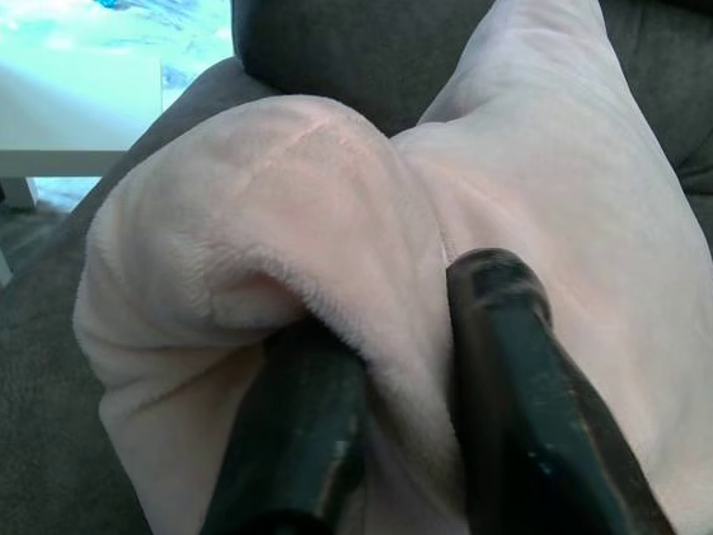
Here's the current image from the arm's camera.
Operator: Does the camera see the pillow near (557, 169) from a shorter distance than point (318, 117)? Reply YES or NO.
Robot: NO
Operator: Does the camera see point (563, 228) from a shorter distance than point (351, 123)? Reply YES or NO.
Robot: NO
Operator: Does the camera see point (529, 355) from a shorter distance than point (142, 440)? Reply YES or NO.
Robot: YES
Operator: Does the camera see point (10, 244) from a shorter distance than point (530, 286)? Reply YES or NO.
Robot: NO
